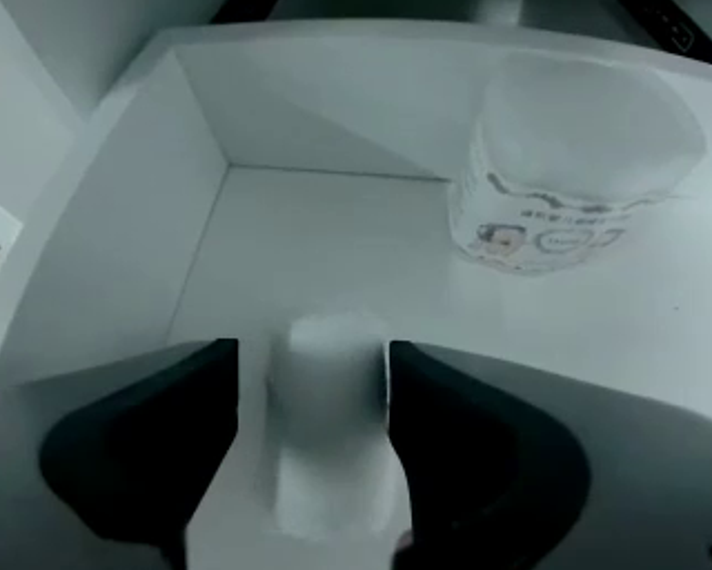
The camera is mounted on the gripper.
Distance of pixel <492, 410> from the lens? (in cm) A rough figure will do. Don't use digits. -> six centimetres
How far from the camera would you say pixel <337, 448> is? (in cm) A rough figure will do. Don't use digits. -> nine centimetres
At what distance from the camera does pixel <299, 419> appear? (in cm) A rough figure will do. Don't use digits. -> nine centimetres
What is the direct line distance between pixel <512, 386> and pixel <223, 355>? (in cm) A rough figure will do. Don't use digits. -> seven centimetres
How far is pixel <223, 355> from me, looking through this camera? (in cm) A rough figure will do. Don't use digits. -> ten centimetres
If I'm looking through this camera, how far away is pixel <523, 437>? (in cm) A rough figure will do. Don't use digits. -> five centimetres
